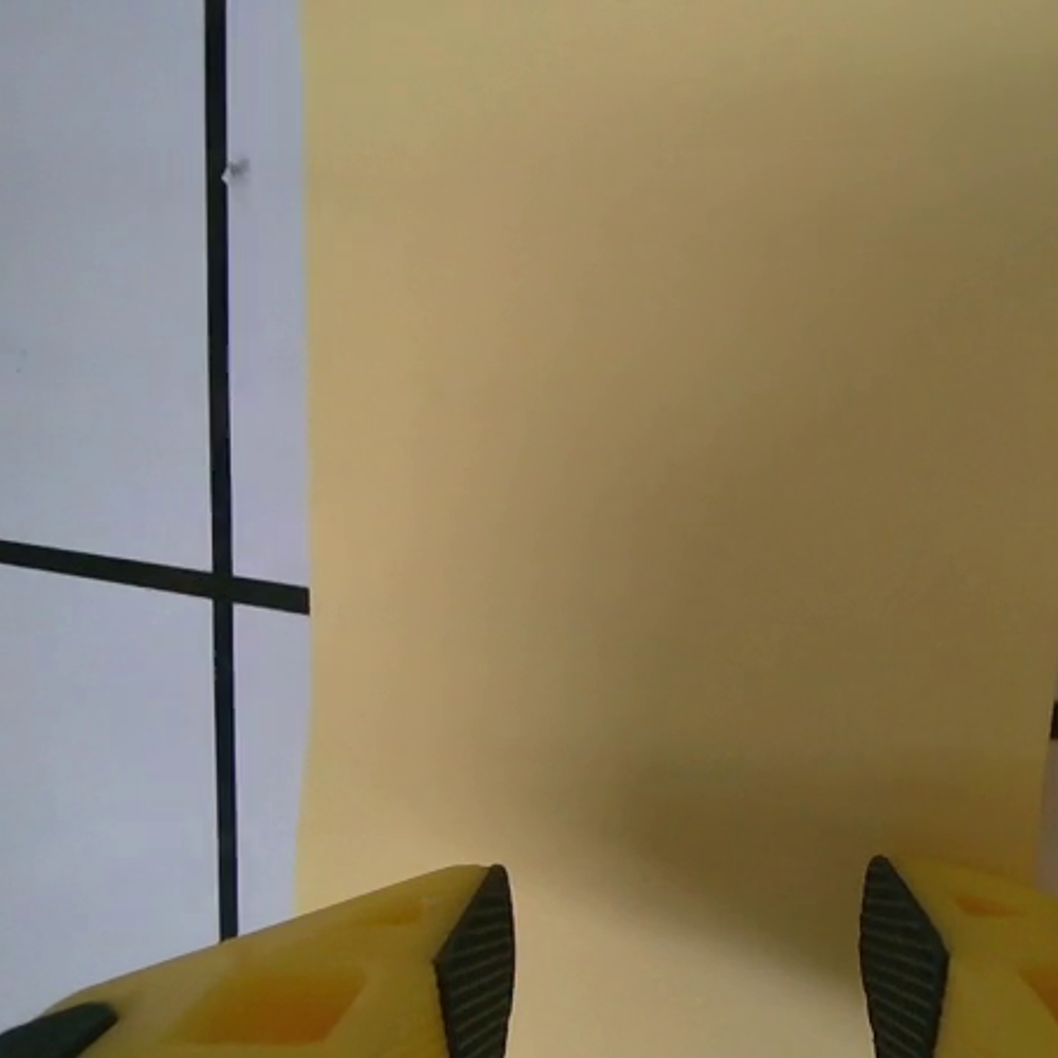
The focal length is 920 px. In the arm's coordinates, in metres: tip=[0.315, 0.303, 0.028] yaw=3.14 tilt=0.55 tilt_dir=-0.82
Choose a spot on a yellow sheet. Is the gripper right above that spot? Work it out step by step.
Yellow sheet: pixel (718, 467)
Where the gripper would land: (737, 854)
Offset right in the picture ≈ 0.000 m
Offset up in the picture ≈ 0.045 m
Picture right, in the arm's axes = (cos(yaw), sin(yaw)) = (cos(3.14), sin(3.14)) = (-1.000, 0.002)
Picture up, in the arm's axes = (-sin(yaw), cos(yaw)) = (-0.002, -1.000)
Move = offset right × picture right + offset up × picture up = 0.000 × (-1.000, 0.002) + 0.045 × (-0.002, -1.000) = (0.000, -0.045) m
Target = tip + move = (0.315, 0.303) + (0.000, -0.045) = (0.315, 0.258) m
Distance to move = √(0.000² + (-0.045)²) = 0.045 m
Lined up (within 0.02 m)? 0.045 ≥ 0.02, so no
